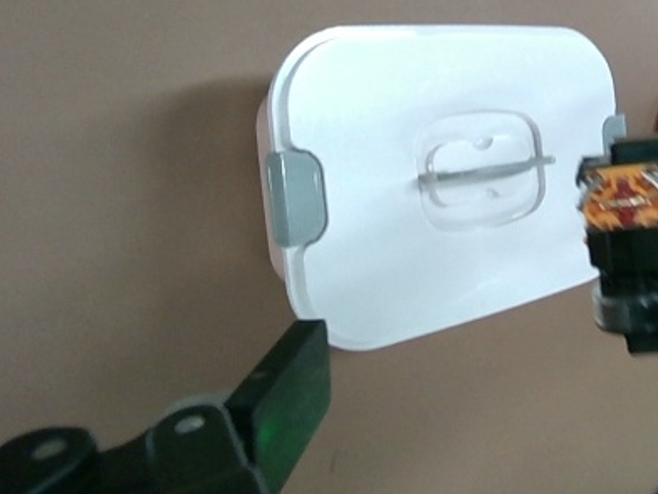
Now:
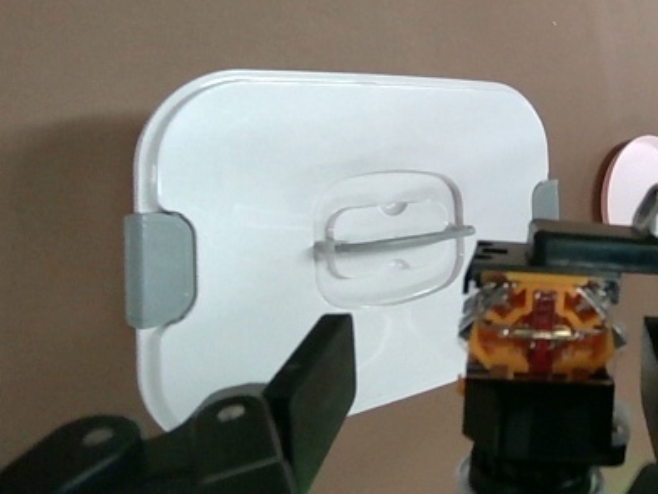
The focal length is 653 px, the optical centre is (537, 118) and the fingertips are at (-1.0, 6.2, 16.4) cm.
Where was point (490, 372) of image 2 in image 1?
[600, 228]
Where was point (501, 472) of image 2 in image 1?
[617, 283]
